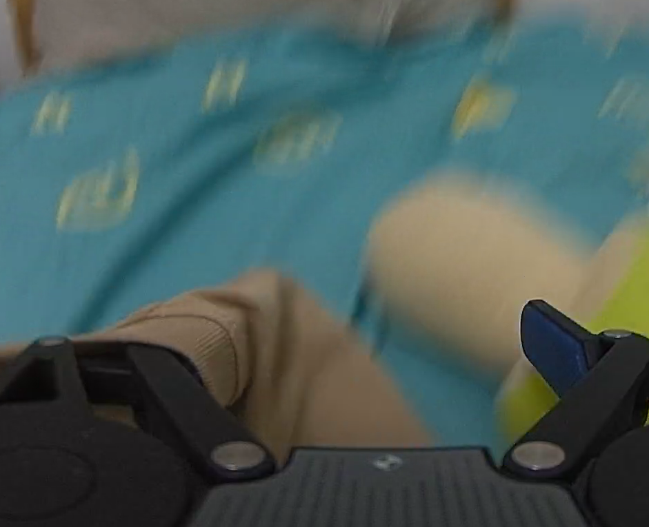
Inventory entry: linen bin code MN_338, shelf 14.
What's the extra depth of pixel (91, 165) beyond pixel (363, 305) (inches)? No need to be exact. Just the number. 4
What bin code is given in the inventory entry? The bin code is MN_338.
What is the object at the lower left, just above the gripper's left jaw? It is a piece of tan fabric that looks like a garment with a ribbed edge.
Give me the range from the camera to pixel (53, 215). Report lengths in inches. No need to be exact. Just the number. 12
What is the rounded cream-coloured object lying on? A teal patterned sheet
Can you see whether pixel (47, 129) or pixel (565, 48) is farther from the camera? pixel (565, 48)
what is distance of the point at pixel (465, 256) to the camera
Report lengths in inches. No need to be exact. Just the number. 7
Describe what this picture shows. A black gripper is held over a teal sheet with yellow patterns, with tan fabric on the left and a blurry cream and lime-green object on the right.
